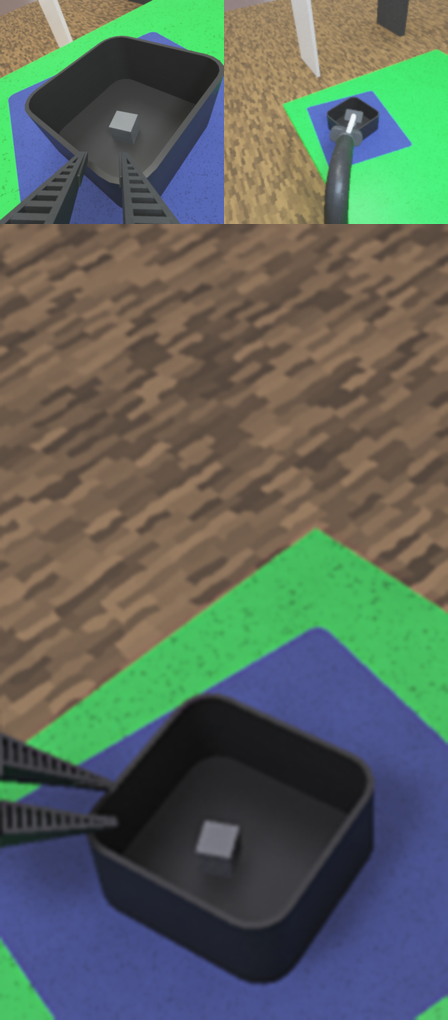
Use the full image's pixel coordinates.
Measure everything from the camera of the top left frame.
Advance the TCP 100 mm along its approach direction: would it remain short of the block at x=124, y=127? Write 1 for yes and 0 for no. 0
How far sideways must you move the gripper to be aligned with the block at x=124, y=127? right 2.0 cm
